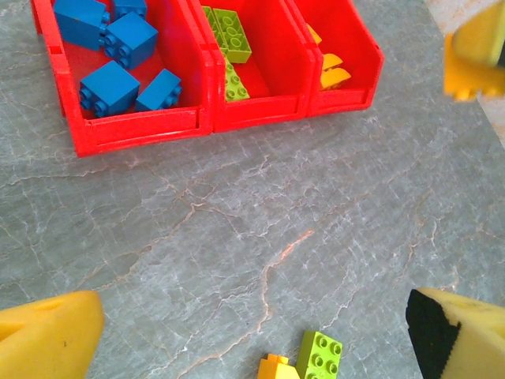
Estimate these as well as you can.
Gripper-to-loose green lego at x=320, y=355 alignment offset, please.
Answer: That's 61 millimeters to the right and 177 millimeters down.
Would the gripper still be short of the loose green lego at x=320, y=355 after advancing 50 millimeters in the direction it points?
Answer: Yes
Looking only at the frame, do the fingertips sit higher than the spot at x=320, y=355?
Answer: Yes.
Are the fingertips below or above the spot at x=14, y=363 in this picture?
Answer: In the picture, the fingertips are above the spot at x=14, y=363.
